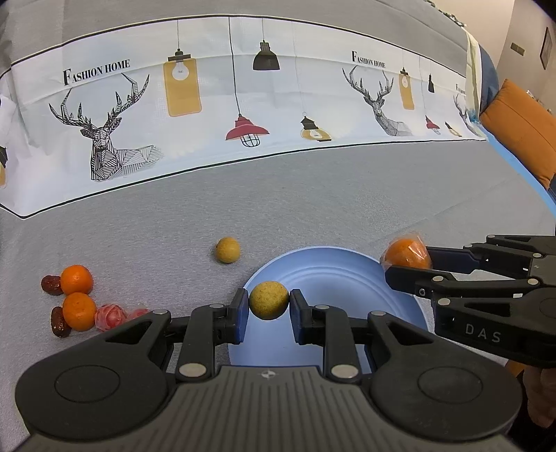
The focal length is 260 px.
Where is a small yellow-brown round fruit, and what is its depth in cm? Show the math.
Location: (269, 298)
Edge pixels: (268, 281), (268, 320)
Apparent span = 320 - 281 = 39 px
Physical span ≈ 2.3 cm
Depth = focal length · physical span / apparent span = 260 · 2.3 / 39 = 15.3 cm
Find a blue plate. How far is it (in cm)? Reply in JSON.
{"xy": [344, 278], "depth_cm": 27.2}
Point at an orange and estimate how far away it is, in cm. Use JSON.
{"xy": [78, 308], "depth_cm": 18.4}
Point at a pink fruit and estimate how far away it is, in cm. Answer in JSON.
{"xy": [108, 316], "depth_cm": 19.0}
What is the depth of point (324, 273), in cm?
27.2
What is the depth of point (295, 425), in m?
0.042
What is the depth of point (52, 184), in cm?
30.4
